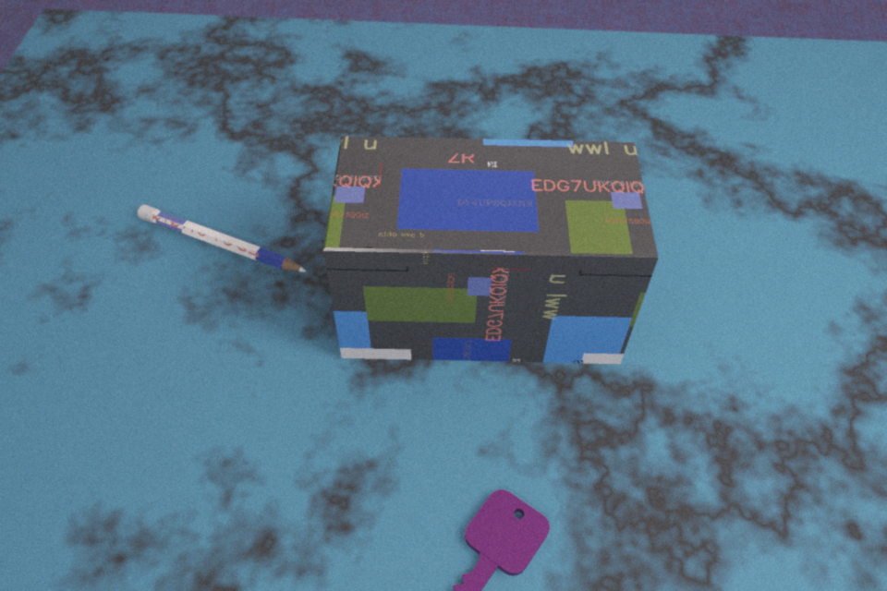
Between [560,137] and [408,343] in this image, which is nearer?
[408,343]

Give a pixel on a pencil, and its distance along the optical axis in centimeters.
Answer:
(217, 238), 35.6 centimeters

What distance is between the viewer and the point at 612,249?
26.8 centimetres

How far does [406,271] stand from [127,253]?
0.160 m

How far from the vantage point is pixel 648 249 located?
269 mm

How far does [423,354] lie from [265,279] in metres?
0.087

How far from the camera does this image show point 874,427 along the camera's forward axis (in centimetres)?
30.6

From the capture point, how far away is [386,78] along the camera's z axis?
1.459 feet

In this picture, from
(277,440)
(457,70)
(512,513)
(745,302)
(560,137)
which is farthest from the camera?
(457,70)

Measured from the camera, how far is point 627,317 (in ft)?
0.970

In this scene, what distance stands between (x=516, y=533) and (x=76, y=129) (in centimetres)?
32.2

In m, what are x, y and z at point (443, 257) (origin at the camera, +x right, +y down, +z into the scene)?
(0.000, -0.014, 0.269)

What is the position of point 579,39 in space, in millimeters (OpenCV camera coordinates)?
(86, -161, 472)

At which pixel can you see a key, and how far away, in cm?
(503,538), 27.2 cm

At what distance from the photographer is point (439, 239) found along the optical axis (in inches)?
10.65

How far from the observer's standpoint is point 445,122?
0.421 meters

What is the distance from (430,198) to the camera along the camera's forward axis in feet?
0.930

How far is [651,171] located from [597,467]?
17.6cm

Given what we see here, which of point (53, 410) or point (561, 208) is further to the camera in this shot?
point (53, 410)
